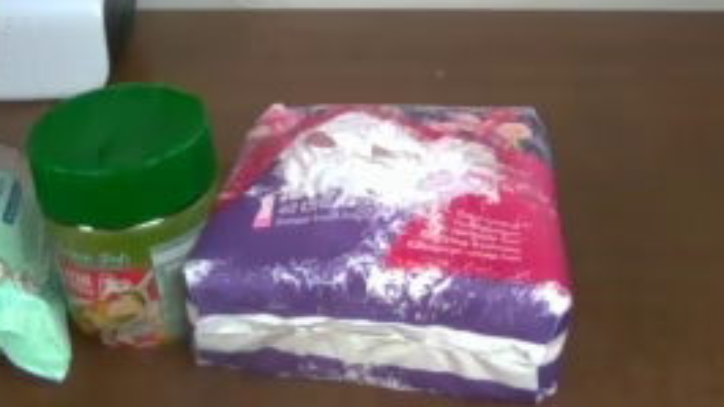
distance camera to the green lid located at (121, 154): 31 cm
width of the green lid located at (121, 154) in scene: 6 cm
